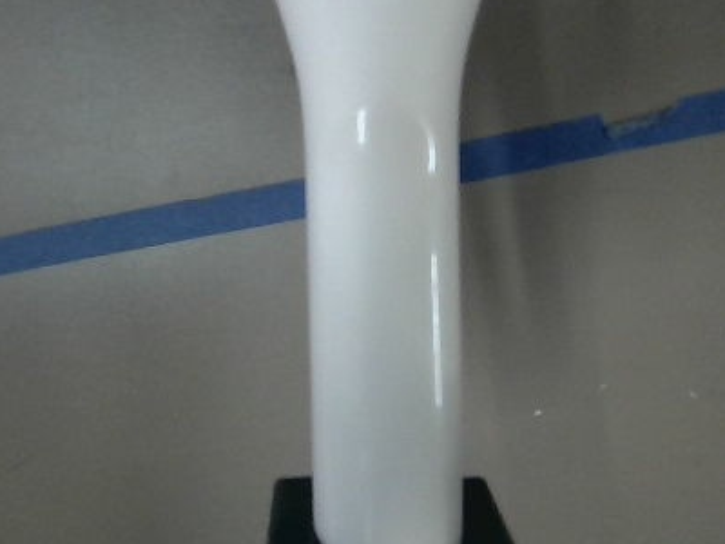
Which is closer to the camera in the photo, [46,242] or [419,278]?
[419,278]

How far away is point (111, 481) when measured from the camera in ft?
0.760

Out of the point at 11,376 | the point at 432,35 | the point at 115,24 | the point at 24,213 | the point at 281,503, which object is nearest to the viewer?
the point at 432,35

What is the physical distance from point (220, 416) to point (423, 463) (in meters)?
0.103

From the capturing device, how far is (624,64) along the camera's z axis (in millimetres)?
178

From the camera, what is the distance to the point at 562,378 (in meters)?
0.217

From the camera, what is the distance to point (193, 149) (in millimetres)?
185

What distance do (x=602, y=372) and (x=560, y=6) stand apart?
0.307 feet

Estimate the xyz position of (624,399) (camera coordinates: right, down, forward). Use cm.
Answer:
(6.7, 3.3, 22.1)

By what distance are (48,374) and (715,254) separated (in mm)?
167

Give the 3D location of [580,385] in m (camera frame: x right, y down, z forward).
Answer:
(0.055, 0.029, 0.218)

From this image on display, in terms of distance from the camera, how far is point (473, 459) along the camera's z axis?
0.230m

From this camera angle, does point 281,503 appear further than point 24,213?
No

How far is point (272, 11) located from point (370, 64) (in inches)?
2.35

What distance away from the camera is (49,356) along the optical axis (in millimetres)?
211

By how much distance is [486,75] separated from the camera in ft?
0.586

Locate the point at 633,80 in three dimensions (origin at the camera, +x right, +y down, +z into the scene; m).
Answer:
(0.058, -0.041, 0.180)

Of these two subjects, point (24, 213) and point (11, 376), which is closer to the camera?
point (24, 213)

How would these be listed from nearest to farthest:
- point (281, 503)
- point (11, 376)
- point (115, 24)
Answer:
point (281, 503) → point (115, 24) → point (11, 376)

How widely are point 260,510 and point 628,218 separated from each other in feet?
0.416

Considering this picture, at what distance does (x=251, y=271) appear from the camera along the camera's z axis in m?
0.201

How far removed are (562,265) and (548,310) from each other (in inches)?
0.50

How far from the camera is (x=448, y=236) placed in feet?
0.418
